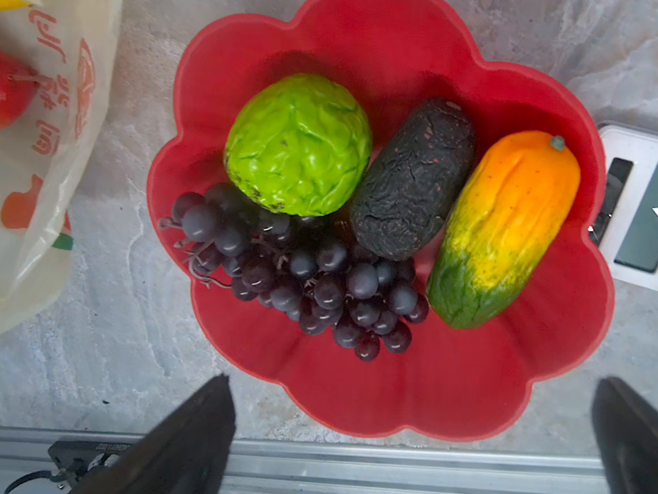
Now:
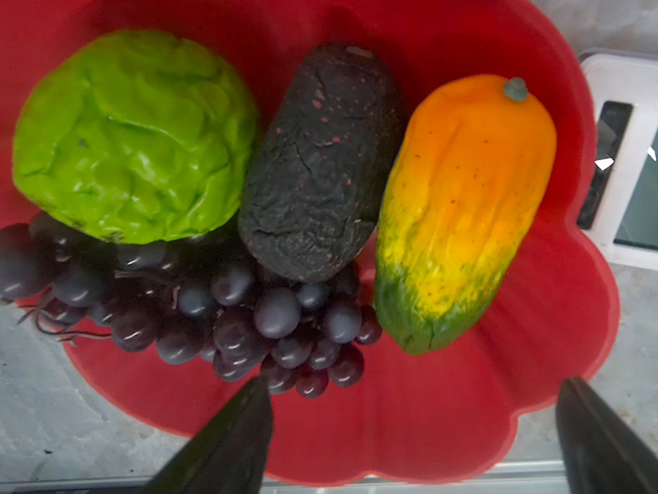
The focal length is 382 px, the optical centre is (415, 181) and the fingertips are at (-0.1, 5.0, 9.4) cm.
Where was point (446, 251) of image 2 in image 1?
[502, 240]
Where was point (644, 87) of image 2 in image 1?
[641, 151]
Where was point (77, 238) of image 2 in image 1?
[237, 207]
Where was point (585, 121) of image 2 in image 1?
[599, 169]
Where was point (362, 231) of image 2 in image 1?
[438, 225]
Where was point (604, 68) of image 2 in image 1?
[615, 135]
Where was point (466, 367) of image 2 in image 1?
[491, 347]
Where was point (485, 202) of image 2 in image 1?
[533, 210]
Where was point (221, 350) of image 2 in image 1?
[317, 304]
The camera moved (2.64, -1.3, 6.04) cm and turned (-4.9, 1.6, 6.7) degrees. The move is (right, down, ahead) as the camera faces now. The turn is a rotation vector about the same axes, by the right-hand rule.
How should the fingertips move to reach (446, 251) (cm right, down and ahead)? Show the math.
Same point in image 1: (502, 240)
Lens distortion: small
Without the rotation = (502, 240) rotated by (4.9, -1.6, -6.7) degrees = (494, 197)
Disparity in y = 197 - 251 = -54 px
Pixels from centre = 197 - 181 = 16 px
Depth = (focal length * move down - pixels from centre * move ahead) / disparity = (382 * (-1.3) - 16 * 6.04) / (-54) = (-496.6 - 96.64) / (-54) = -593.24 / (-54) = 11.0 cm
Right of the camera = (x - centre x) * depth / focal length = (446 - 415) * 11.0 / 382 = 0.9 cm
Down from the camera = (y - centre y) * depth / focal length = (251 - 181) * 11.0 / 382 = 2.0 cm
From the fingertips = (right, down, depth) - fingertips = (0.9, 2.0, 11.0) - (-0.1, 5.0, 9.4) = (1.0, -3.0, 1.6) cm
Between the fingers? no
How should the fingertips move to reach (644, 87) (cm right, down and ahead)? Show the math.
Same point in image 1: (641, 151)
Lens distortion: small, but non-square pixels can throw off triangulation
Estimated depth: about 13.1 cm
Right of the camera: about 7.9 cm
Down from the camera: about -3.0 cm
From the fingertips = (right, down, depth) - fingertips = (7.9, -3.0, 13.1) - (-0.1, 5.0, 9.4) = (8.0, -8.0, 3.7) cm
Between the fingers? no
